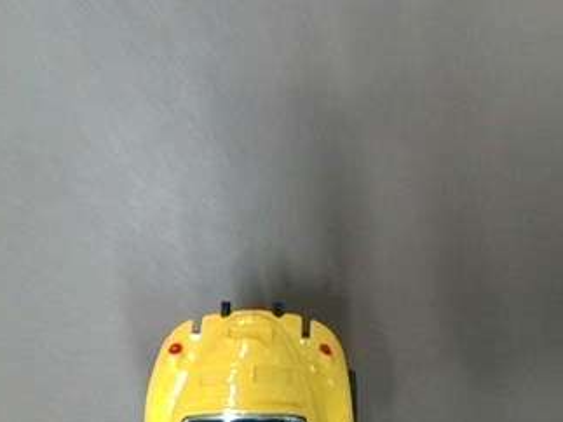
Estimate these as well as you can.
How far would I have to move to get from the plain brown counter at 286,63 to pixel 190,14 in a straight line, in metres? The distance separating the plain brown counter at 286,63 and pixel 190,14 is roughly 0.030 metres.
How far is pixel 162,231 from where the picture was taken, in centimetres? The distance from the camera to pixel 162,231 is 19.6 centimetres.
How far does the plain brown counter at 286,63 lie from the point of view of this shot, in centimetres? The camera is separated from the plain brown counter at 286,63 by 19.3 centimetres.
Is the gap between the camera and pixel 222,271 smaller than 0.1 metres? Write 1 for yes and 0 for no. 0
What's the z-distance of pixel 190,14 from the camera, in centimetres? Along the camera's viewing axis, pixel 190,14 is 19.3 centimetres out.
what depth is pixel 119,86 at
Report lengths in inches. Along the camera's viewing axis, pixel 119,86 is 7.6 inches out.
